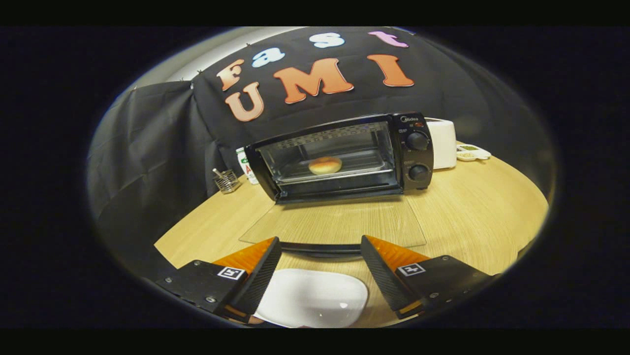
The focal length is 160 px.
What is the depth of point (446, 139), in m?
0.28
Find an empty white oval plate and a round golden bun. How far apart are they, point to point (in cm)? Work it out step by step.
Empty white oval plate: at (315, 298), depth ≈ 13.8 cm
Round golden bun: at (325, 165), depth ≈ 32.4 cm
Gap across the image ≈ 19.3 cm
Depth gap = 32.4 - 13.8 = 18.6 cm
Total distance = √(gap across the image² + depth gap²) = √(19.3² + 18.6²) = 26.8 cm
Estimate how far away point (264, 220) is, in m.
0.34
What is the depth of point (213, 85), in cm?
73.2
